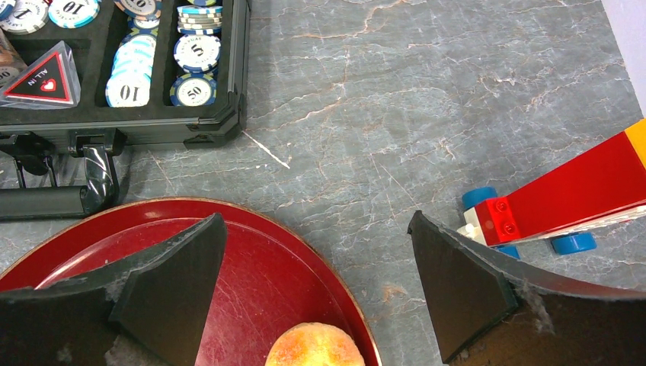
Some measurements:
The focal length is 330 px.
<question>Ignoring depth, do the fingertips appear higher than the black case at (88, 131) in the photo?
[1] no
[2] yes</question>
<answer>1</answer>
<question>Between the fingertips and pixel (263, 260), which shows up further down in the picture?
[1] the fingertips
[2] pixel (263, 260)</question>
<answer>2</answer>
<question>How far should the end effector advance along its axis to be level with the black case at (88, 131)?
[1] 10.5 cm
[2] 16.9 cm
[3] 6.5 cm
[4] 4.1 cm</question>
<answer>1</answer>
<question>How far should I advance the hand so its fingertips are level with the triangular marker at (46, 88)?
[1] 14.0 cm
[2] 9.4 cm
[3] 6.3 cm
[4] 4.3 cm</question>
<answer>1</answer>
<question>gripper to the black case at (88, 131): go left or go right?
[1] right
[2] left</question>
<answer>2</answer>
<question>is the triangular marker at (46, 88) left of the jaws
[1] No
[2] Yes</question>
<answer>2</answer>
